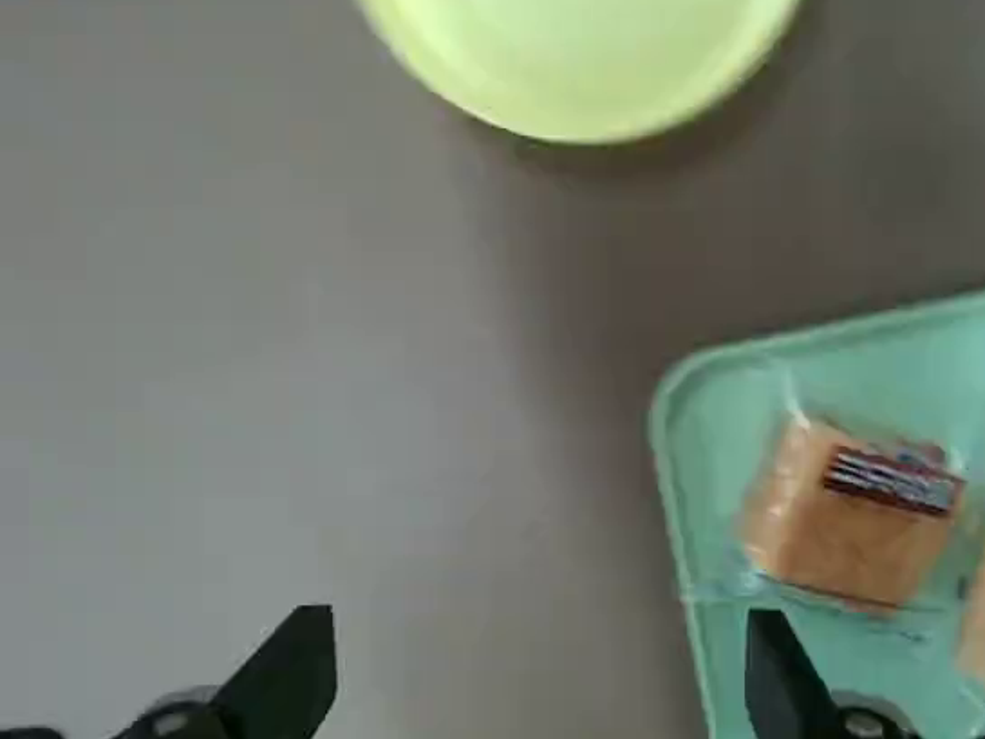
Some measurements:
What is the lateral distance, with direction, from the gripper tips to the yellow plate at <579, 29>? 0.5 centimeters right
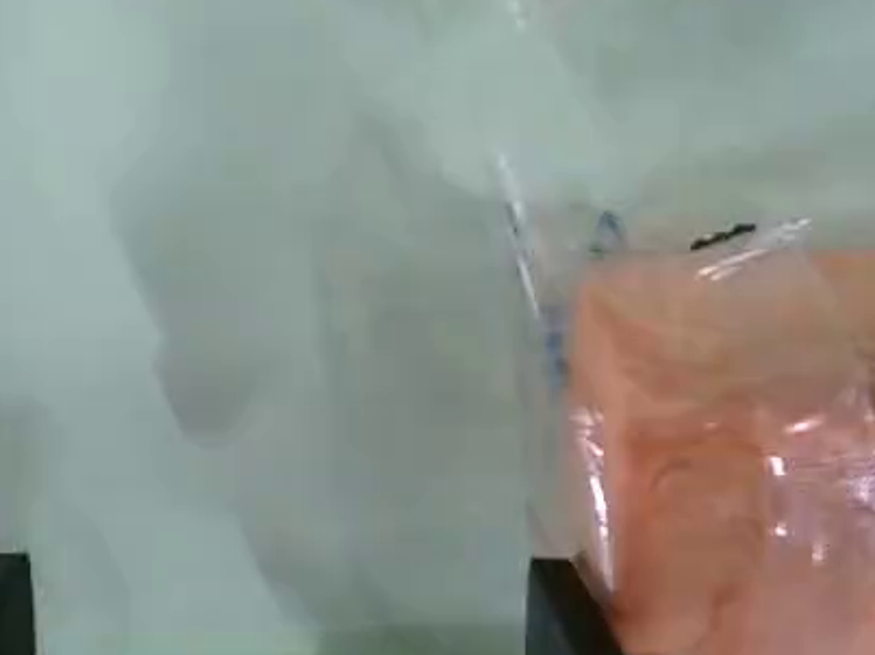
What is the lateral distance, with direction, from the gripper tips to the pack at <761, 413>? 7.9 centimeters right
